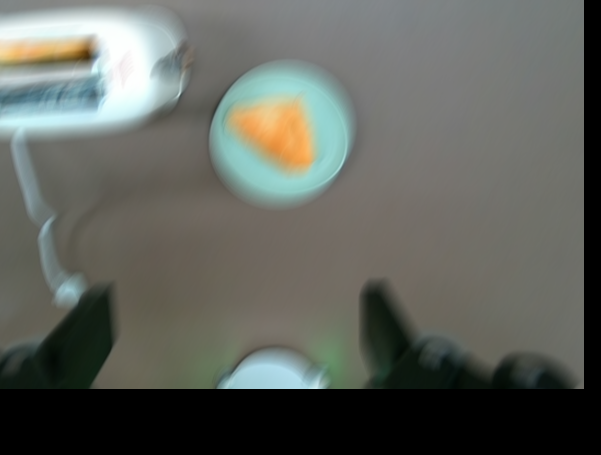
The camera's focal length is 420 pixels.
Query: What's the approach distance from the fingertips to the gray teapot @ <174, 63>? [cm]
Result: 34 cm
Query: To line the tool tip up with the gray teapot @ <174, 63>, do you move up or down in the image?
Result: up
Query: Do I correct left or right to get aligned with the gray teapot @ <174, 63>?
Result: left
